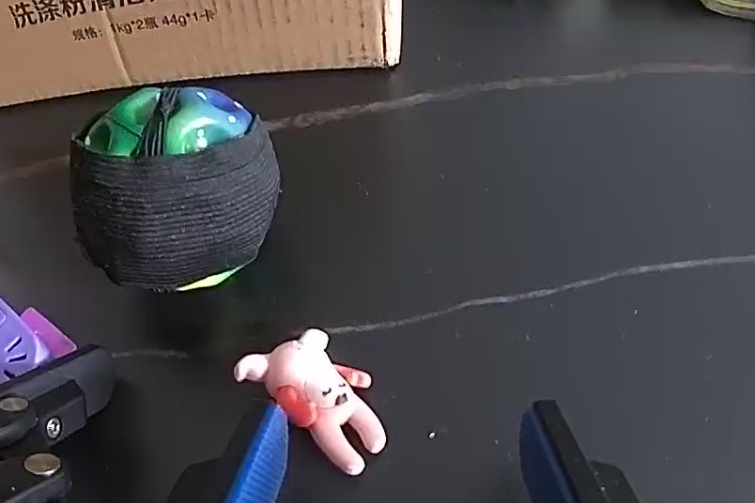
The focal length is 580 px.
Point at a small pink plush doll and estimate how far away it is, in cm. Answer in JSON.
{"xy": [315, 393], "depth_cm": 13.5}
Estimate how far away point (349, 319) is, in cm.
16.7
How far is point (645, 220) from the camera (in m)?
0.19
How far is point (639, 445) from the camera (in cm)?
13.8
